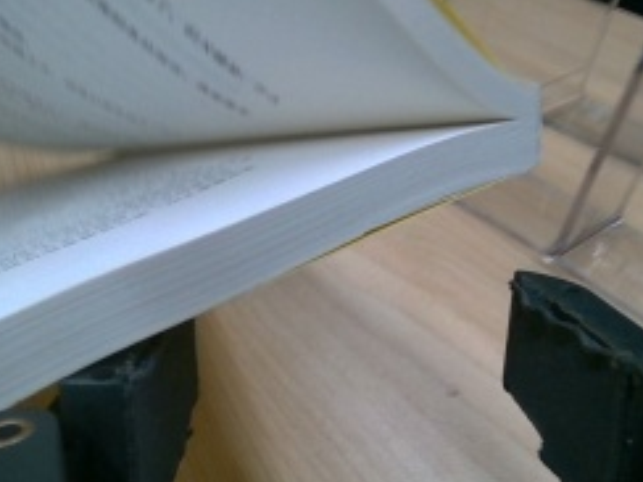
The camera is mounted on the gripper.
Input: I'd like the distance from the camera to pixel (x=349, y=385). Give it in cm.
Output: Roughly 18.7 cm from the viewpoint.
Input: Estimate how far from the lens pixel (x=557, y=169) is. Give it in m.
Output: It's about 0.291 m away.
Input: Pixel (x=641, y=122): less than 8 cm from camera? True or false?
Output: false
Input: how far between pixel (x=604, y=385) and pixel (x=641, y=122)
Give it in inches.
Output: ~6.3 in
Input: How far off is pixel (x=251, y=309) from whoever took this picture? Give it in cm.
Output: Roughly 21.1 cm.
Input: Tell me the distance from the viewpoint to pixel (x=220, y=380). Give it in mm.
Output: 186 mm from the camera.
